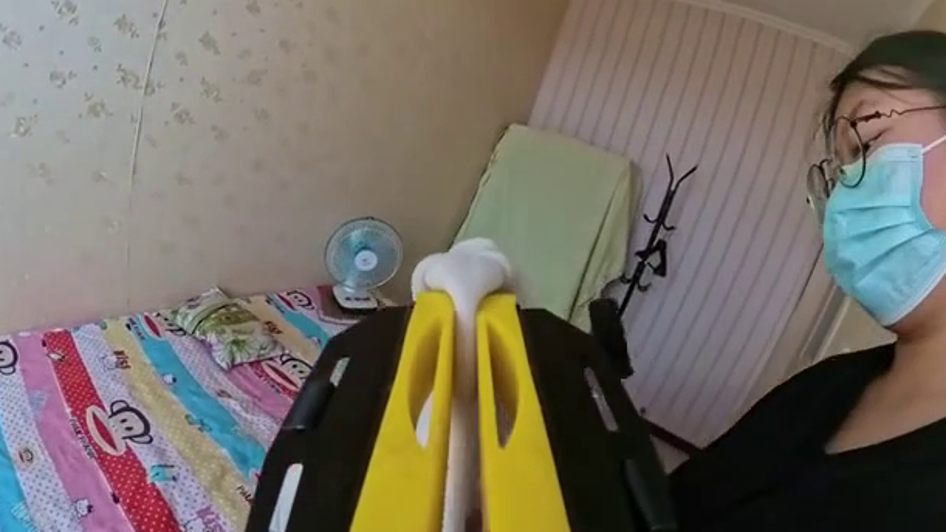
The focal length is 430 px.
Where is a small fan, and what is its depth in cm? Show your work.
Location: (366, 252)
Endpoints: (327, 245), (390, 279)
Span in pixels = sqrt((390 - 327)^2 + (279 - 245)^2) = 72 px
True span ≈ 30.3 cm
Depth = focal length * true span / span in pixels = 430 * 30.3 / 72 = 181.0 cm
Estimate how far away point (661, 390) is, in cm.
264.1
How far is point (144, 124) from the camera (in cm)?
104.6
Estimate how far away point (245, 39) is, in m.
1.18
